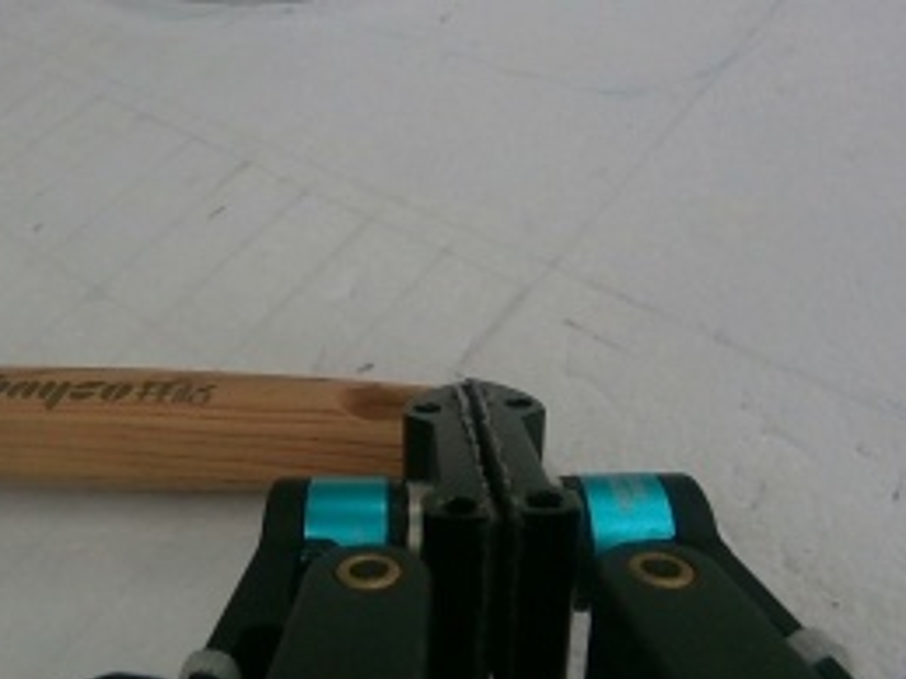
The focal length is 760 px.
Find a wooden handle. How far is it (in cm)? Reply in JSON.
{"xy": [82, 428], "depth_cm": 12.0}
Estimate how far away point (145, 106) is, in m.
0.201
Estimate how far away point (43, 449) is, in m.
0.121
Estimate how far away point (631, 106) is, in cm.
17.5
